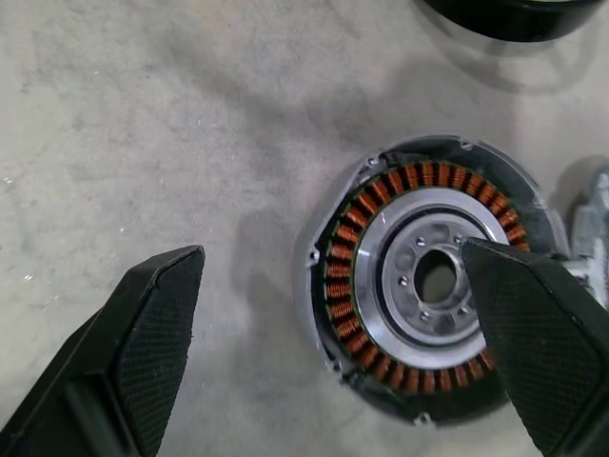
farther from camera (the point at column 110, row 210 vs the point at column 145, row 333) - the point at column 110, row 210
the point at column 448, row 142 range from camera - 14 centimetres
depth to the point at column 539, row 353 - 7 centimetres
